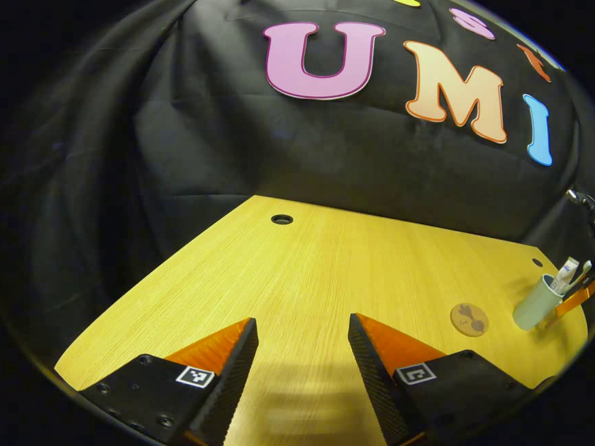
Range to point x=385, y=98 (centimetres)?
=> Maybe 41.8 centimetres.
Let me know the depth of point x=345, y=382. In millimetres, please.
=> Approximately 162 millimetres.
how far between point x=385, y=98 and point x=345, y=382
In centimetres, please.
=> About 60.9 centimetres, straight-line.
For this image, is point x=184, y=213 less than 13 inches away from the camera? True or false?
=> false
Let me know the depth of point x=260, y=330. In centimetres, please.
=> The camera is 22.2 centimetres from point x=260, y=330.
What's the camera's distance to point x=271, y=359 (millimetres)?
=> Point x=271, y=359 sits about 186 millimetres away.
